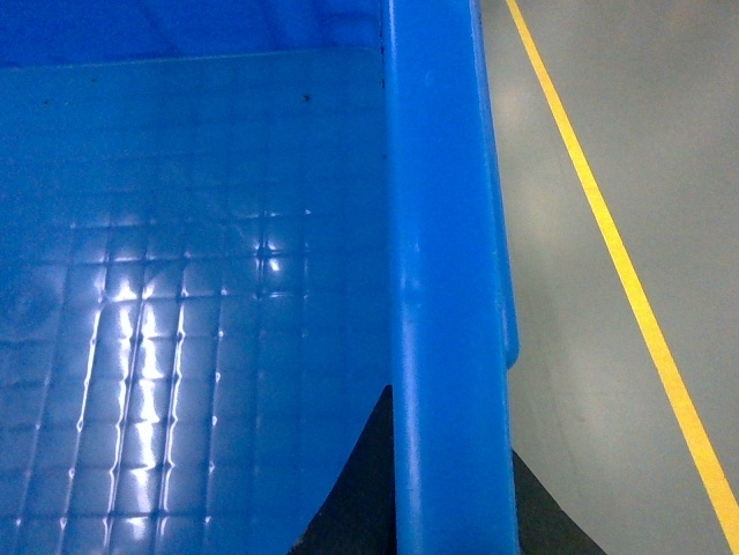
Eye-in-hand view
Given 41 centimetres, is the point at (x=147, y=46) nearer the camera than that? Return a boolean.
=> true
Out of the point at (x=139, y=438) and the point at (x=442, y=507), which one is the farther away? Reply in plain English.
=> My answer is the point at (x=139, y=438).
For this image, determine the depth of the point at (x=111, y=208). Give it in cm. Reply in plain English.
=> 25.9 centimetres, roughly.
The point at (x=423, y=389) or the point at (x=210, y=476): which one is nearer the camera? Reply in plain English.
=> The point at (x=423, y=389), by the look of it.
